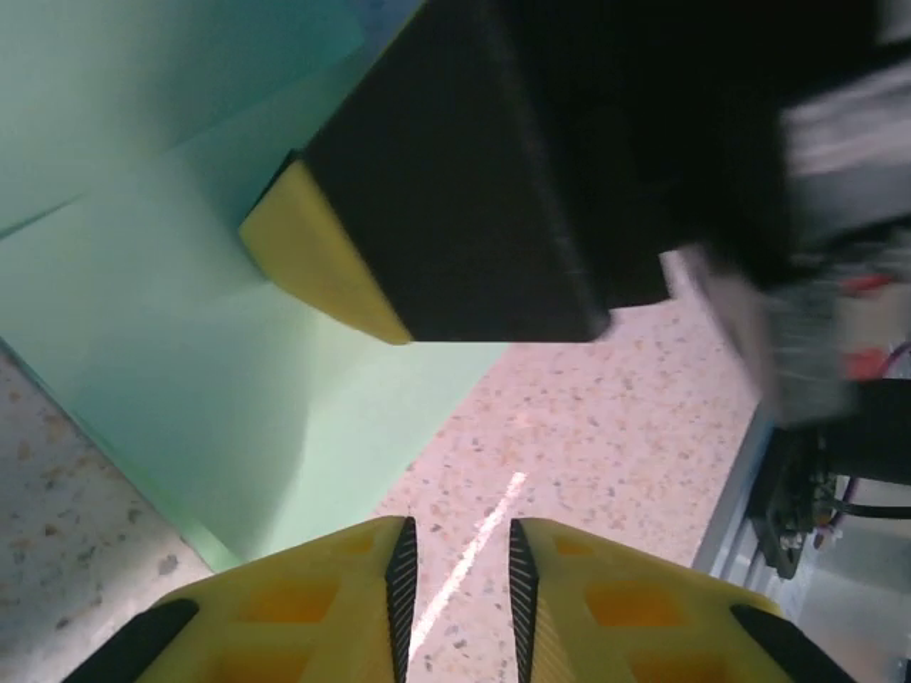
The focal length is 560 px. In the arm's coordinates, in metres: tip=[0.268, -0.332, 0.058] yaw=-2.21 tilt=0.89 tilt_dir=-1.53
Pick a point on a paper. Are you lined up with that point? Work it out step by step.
Paper: at (108, 81)
Spot straight below the gripper: (324, 495)
Error right in the picture: about -0.045 m
Error up in the picture: about 0.080 m
Picture right, in the arm's axes = (cos(yaw), sin(yaw)) = (cos(-2.21), sin(-2.21)) = (-0.597, -0.803)
Picture up, in the arm's axes = (-sin(yaw), cos(yaw)) = (0.803, -0.597)
Move = error right * picture right + error up * picture up = -0.045 * (-0.597, -0.803) + 0.080 * (0.803, -0.597) = (0.091, -0.012) m
New position = tip + move = (0.268, -0.332) + (0.091, -0.012) = (0.359, -0.344) m
Length of the move = sqrt(0.091^2 + (-0.012)^2) = 0.092 m
Lined up (within 0.02 m)? 0.092 >= 0.02, so no
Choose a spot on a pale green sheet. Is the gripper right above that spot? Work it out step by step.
Pale green sheet: at (264, 423)
Spot straight below the gripper: (324, 495)
Error right in the picture: about -0.015 m
Error up in the picture: about 0.017 m
Picture right, in the arm's axes = (cos(yaw), sin(yaw)) = (cos(-2.21), sin(-2.21)) = (-0.597, -0.803)
Picture up, in the arm's axes = (-sin(yaw), cos(yaw)) = (0.803, -0.597)
Move = error right * picture right + error up * picture up = -0.015 * (-0.597, -0.803) + 0.017 * (0.803, -0.597) = (0.023, 0.002) m
New position = tip + move = (0.268, -0.332) + (0.023, 0.002) = (0.291, -0.330) m
Length of the move = sqrt(0.023^2 + 0.002^2) = 0.023 m
Lined up (within 0.02 m)? 0.023 >= 0.02, so no
